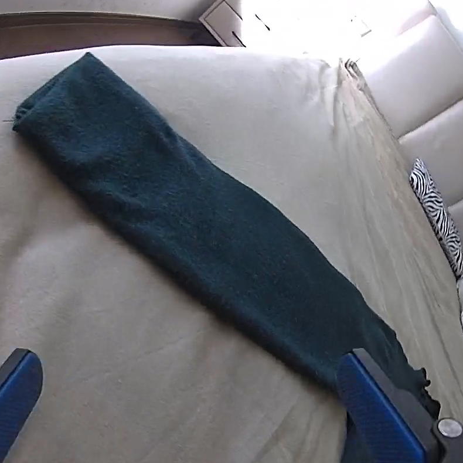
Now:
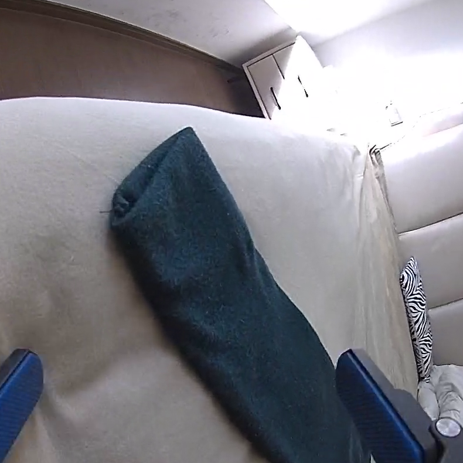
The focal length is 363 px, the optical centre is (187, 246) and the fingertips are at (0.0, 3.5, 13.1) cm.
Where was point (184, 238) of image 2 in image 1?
[90, 130]
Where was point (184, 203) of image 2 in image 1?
[85, 105]
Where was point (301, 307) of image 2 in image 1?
[252, 185]
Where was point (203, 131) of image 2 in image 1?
[110, 56]
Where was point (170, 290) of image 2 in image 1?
[75, 167]
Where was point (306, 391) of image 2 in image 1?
[276, 262]
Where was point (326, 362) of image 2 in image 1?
[301, 239]
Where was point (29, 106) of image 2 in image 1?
out of view
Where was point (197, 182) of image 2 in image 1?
[97, 89]
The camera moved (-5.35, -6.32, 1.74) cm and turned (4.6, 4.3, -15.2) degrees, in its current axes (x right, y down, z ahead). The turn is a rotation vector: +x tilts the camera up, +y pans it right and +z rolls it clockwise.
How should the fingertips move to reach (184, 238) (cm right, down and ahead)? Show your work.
Same point in image 1: (90, 130)
Lens distortion: too large to triangulate
Depth by eye: about 18.4 cm
Right of the camera = (x - centre x) * depth / focal length = (184 - 187) * 18.4 / 363 = -0.2 cm
Down from the camera = (y - centre y) * depth / focal length = (238 - 246) * 18.4 / 363 = -0.4 cm
Offset = (right, down, depth) - fingertips = (-0.2, -0.4, 18.4) - (0.0, 3.5, 13.1) = (-0.2, -3.9, 5.3) cm
Is that point where the fingertips would close? no
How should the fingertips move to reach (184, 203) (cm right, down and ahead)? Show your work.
Same point in image 1: (85, 105)
Lens distortion: too large to triangulate
Depth by eye: about 18.9 cm
Right of the camera = (x - centre x) * depth / focal length = (184 - 187) * 18.9 / 363 = -0.2 cm
Down from the camera = (y - centre y) * depth / focal length = (203 - 246) * 18.9 / 363 = -2.2 cm
Offset = (right, down, depth) - fingertips = (-0.2, -2.2, 18.9) - (0.0, 3.5, 13.1) = (-0.2, -5.7, 5.8) cm
Is that point where the fingertips would close? no
